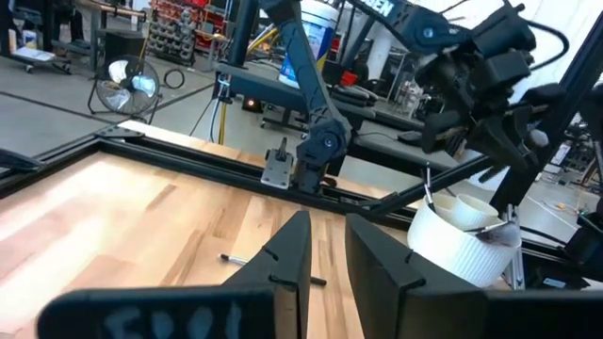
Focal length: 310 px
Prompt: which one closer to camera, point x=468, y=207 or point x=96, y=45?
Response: point x=468, y=207

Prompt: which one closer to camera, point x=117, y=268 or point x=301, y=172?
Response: point x=117, y=268

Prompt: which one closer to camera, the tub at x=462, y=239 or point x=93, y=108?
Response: tub at x=462, y=239

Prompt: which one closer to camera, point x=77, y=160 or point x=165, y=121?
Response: point x=77, y=160

